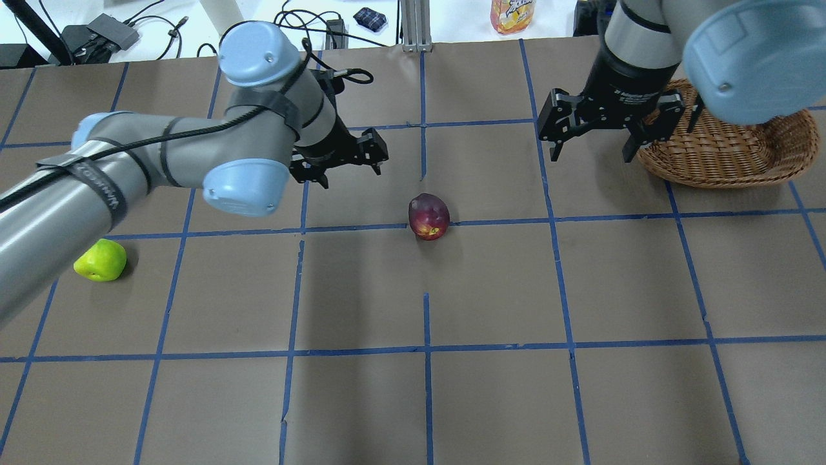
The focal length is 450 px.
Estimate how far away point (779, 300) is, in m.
0.79
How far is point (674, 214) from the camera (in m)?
0.87
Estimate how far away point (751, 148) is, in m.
0.90
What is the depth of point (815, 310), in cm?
77.8
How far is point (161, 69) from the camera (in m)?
1.10
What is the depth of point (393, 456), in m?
0.72
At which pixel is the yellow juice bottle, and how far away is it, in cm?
(507, 17), 114.1 cm
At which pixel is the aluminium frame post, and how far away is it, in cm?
(416, 35), 102.5 cm
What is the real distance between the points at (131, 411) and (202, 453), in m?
0.15
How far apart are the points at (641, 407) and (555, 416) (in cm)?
13.9
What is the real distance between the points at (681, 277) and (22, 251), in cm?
91.3
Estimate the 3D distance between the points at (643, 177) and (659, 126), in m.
0.41
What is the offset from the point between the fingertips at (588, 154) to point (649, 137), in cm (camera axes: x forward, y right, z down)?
-4.7, 5.4, -1.3
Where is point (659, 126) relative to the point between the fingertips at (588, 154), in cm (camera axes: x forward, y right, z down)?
-5.2, 6.3, -2.4
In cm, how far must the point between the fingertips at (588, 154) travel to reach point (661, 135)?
8.6
